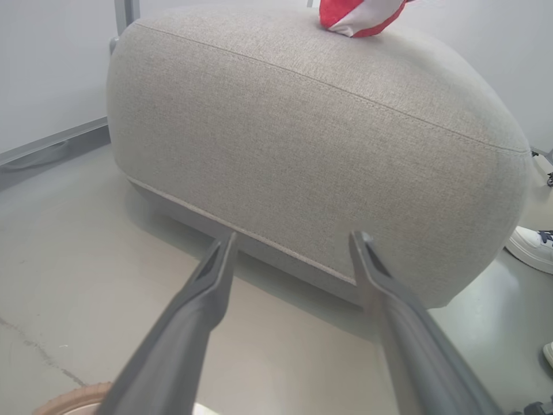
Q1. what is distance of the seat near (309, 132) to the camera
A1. 283 mm

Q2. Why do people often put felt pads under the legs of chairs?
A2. Felt pads help stop the chair legs from scratching the floor.

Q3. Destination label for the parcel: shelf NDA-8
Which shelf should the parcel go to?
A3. Shelf NDA-8

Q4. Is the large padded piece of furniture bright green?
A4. No, it's grey.

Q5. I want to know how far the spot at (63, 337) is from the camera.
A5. 361 mm

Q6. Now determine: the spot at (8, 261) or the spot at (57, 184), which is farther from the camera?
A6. The spot at (57, 184)

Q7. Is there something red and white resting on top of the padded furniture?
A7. Yes, there is.

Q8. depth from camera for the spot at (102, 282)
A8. 425 mm

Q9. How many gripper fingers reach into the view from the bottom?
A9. There are two gripper fingers.

